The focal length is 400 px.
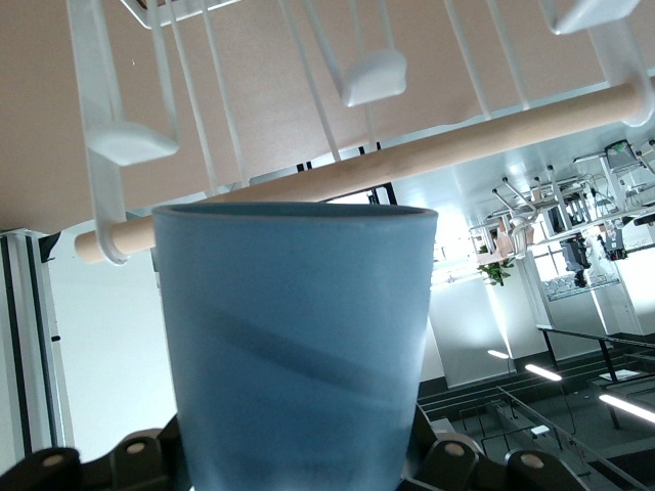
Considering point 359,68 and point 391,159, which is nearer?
point 359,68

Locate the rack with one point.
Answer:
(103, 123)

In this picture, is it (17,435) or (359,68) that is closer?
(359,68)

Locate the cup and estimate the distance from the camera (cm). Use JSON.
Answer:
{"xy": [298, 349], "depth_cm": 8.4}

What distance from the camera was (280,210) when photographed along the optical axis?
0.130m

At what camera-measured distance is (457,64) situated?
418 millimetres

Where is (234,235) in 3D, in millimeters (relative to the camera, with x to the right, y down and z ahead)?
(-18, -3, 77)

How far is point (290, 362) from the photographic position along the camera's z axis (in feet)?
0.278

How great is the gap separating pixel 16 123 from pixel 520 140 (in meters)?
0.390

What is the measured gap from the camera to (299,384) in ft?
0.284

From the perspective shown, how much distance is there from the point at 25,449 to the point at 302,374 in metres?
0.617

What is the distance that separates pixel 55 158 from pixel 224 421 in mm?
420

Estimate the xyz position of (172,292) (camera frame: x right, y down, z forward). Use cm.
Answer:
(-3.6, 0.9, 8.9)

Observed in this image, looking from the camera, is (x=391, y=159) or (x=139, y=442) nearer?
(x=139, y=442)

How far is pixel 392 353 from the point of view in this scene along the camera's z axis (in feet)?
0.306

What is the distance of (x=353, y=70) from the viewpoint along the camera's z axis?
0.111 meters

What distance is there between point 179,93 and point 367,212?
29.0 cm

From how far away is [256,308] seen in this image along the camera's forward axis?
0.081 m

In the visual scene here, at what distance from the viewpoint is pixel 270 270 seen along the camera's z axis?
0.255 ft
